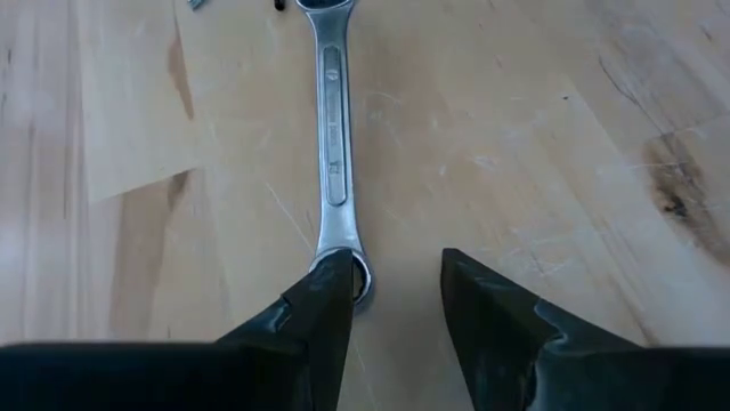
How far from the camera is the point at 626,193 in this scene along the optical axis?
98mm

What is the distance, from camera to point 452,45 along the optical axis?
0.384 ft

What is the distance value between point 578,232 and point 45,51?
7.36 inches

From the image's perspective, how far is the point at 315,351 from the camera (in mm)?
60

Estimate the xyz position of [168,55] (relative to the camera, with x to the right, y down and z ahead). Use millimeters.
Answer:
(-68, -52, 128)

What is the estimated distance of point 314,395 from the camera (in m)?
0.060

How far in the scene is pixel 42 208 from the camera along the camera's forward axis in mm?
115

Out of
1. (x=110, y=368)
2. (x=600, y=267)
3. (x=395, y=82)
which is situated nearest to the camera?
(x=110, y=368)

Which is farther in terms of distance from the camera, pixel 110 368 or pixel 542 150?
pixel 542 150

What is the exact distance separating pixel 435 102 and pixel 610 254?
63 millimetres

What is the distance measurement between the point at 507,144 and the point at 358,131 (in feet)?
0.143

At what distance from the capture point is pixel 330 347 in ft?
0.234

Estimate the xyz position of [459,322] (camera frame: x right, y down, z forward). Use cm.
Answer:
(2.4, 3.0, 9.2)

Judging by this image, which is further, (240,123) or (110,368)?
(240,123)

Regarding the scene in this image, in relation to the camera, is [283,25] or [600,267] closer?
[600,267]

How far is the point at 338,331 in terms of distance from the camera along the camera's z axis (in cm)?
7.8

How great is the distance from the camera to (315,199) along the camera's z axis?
107 mm

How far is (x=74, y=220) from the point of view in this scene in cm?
11.2

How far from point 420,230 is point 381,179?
0.019m

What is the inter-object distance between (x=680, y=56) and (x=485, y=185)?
7.1 centimetres

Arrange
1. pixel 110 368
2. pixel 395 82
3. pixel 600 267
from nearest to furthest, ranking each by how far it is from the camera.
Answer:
pixel 110 368
pixel 600 267
pixel 395 82

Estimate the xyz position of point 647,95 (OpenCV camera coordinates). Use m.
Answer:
(0.082, -0.031, 0.105)

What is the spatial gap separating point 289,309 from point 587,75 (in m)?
0.107
